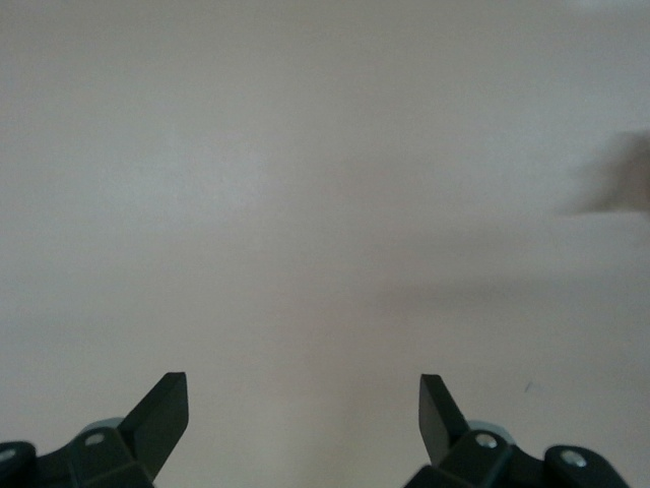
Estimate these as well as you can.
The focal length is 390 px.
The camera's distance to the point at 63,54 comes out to 58.1 centimetres.
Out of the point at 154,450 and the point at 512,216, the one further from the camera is the point at 512,216.
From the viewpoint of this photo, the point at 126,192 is 60.3 centimetres away.
